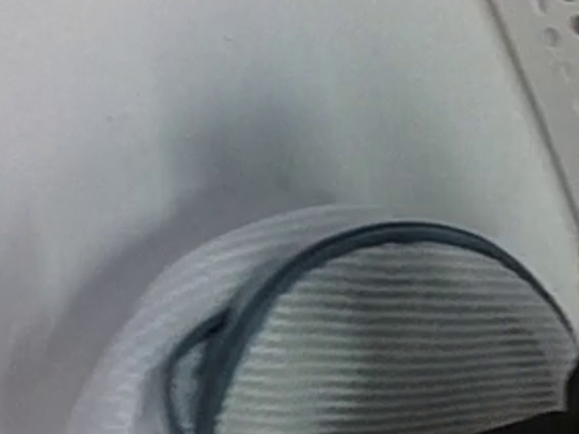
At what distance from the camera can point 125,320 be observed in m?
0.184

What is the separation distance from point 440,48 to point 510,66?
1.53 inches

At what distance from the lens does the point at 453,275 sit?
0.715ft

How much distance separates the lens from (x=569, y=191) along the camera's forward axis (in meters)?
0.285

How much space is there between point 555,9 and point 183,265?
174 mm

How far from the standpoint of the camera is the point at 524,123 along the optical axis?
277 mm

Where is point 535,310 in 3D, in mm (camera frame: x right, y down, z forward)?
(84, 32, 227)

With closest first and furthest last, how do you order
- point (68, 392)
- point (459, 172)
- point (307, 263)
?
point (68, 392) → point (307, 263) → point (459, 172)

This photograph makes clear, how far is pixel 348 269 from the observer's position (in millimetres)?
204

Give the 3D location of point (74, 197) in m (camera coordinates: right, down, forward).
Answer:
(-0.058, -0.006, 0.183)

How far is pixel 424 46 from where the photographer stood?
254 millimetres

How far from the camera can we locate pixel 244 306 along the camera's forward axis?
18.4 centimetres

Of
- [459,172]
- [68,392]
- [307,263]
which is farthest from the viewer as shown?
[459,172]

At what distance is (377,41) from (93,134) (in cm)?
10.9

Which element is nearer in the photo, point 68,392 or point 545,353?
point 68,392

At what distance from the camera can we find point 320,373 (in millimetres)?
201

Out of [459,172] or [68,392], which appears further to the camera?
[459,172]

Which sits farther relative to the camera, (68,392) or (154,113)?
(154,113)

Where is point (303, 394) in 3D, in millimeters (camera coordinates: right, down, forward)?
(4, 51, 197)

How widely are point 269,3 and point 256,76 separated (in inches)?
1.06

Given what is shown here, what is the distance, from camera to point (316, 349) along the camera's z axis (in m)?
0.200

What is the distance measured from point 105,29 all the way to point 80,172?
1.68 inches
